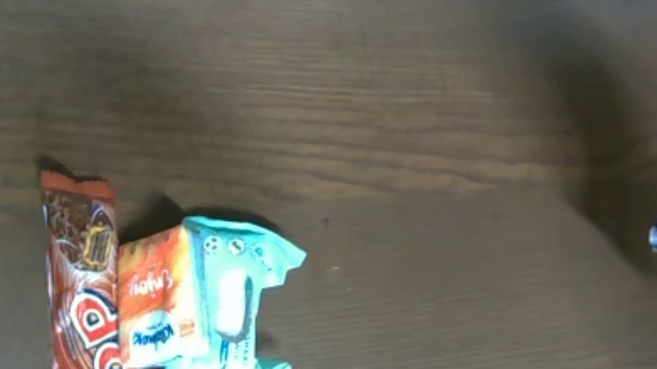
From the viewpoint of this photo, pixel (385,24) is 49 cm away.
The direct distance between pixel (320,0) and pixel (605,324) works out to 36 cm.
The camera sees pixel (47,349) at a depth of 31 cm.
A straight line from pixel (546,192) to pixel (220,270) would be 31 cm long.
The distance from the camera to pixel (546,192) is 51 cm.
From the viewpoint, pixel (320,0) is farther than pixel (220,270) by approximately 15 cm.
